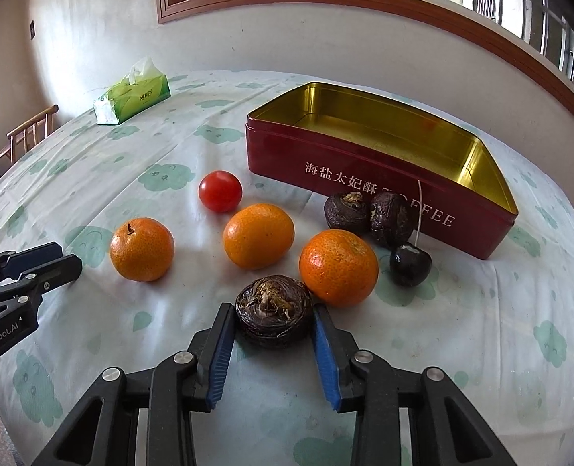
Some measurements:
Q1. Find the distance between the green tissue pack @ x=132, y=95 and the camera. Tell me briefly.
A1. 32.4 centimeters from the camera.

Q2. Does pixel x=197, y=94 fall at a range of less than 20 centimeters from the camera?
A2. no

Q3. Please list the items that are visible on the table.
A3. Open red tin, orange fruits, red tomato-like fruit, dark wrinkled fruits, dark cherry-like fruit, green tissue pack

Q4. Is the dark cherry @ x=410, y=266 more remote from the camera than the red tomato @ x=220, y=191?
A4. no

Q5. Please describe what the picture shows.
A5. A black gripper holds a dark, shiny round object above a pale table with a green leaf pattern, on which there are orange, red and dark fruits, an open dark red tin with a gold interior and a green tissue pack.

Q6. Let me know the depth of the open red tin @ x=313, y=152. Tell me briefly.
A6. I'd say 17.4 centimeters.

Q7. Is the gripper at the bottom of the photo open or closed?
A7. Closed around a dark round object

